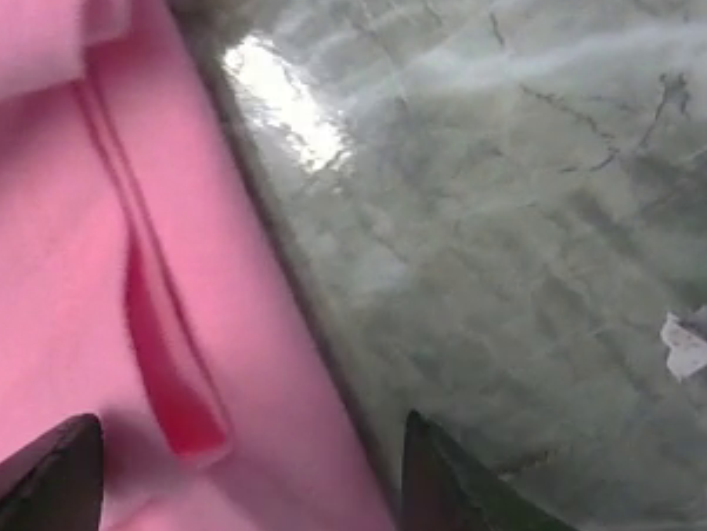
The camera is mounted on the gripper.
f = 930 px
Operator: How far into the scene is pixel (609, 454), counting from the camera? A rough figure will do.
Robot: about 6 in
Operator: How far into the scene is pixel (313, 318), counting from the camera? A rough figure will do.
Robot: about 6 in
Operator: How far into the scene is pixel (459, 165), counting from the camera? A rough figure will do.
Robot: about 5 in
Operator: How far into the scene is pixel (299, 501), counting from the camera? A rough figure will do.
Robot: about 6 in
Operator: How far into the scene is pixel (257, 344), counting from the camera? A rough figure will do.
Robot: about 6 in
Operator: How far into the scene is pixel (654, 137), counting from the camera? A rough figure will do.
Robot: about 5 in
